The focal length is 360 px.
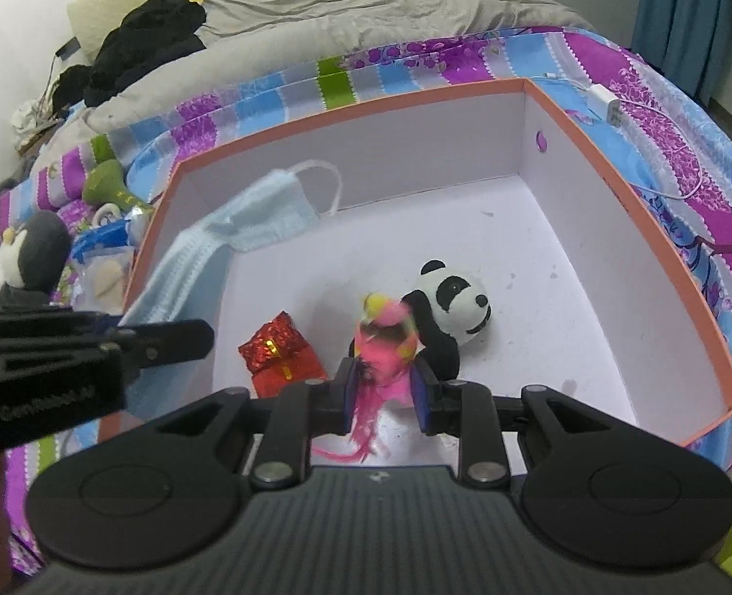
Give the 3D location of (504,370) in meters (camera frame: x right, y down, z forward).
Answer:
(0.102, 0.055, 0.255)

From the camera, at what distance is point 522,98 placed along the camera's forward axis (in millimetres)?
273

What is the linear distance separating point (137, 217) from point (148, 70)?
643mm

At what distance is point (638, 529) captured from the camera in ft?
0.113

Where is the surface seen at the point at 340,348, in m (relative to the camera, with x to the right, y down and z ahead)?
(-0.021, 0.041, 0.294)

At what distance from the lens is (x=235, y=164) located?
0.309 m

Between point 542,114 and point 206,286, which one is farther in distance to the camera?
point 542,114

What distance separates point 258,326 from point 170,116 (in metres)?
0.471

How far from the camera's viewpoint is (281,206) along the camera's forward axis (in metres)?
0.193

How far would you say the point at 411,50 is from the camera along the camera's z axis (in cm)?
49.6

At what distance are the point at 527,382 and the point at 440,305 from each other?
0.302ft

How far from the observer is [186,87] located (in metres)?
0.516

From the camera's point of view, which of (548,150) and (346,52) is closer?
(548,150)

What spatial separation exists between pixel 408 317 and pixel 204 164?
272 mm

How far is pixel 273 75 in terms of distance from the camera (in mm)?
509

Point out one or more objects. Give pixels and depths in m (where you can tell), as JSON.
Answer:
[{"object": "white charger", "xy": [606, 102], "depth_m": 0.353}, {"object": "red foil packet", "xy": [277, 357], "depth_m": 0.282}, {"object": "box", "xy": [592, 214], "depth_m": 0.224}, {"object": "grey penguin plush", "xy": [27, 256]}, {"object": "mask", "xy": [228, 242]}, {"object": "small panda plush", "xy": [454, 305], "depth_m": 0.227}]

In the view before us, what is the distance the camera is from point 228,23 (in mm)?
707

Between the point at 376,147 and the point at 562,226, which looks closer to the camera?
the point at 562,226
